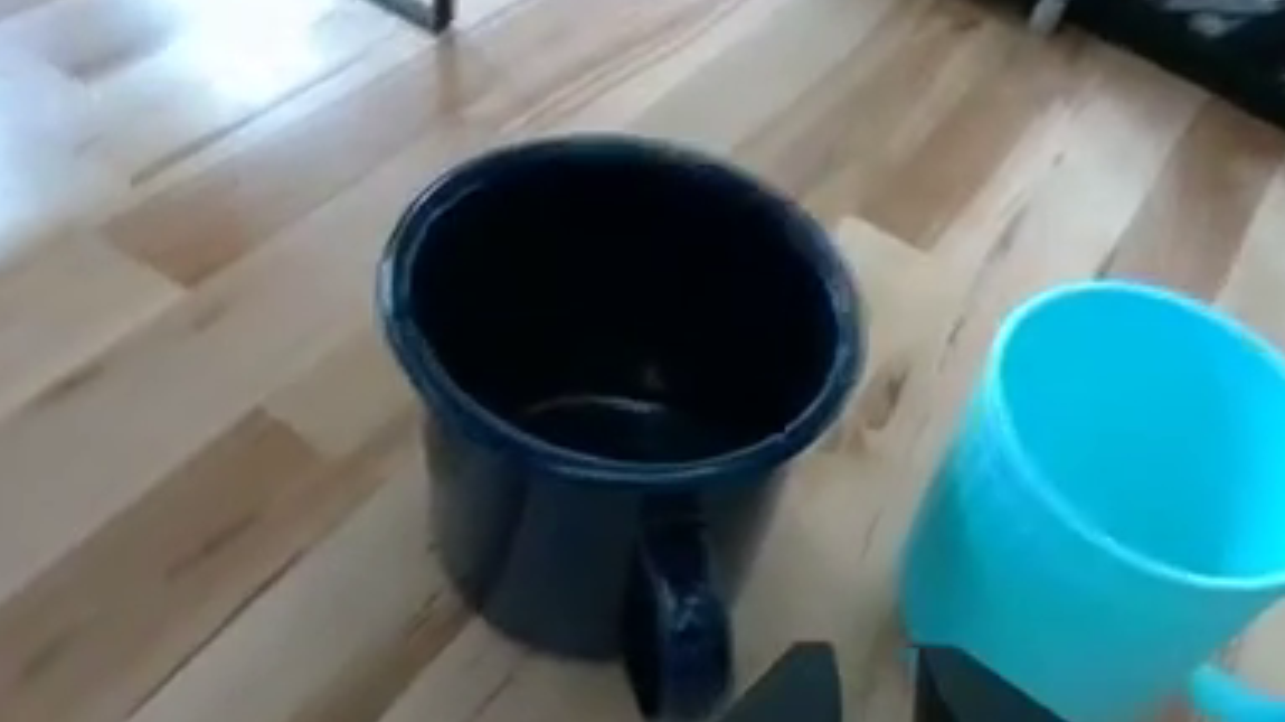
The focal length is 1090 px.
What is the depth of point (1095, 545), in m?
0.221
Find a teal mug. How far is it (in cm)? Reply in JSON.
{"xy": [1139, 505], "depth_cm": 29.9}
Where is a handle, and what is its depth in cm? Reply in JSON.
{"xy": [676, 633], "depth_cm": 21.3}
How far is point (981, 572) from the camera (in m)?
0.252
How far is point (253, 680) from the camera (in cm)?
26.2
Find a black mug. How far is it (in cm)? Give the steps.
Position in the image: (619, 300)
Endpoints: (494, 622), (687, 154)
Size in the image = √((687 - 494)² + (622 - 154)²) = 506 px
Real size ≈ 12.5 cm
Depth = focal length × real size / size in the image = 1090 × 12.5 / 506 = 26.9 cm
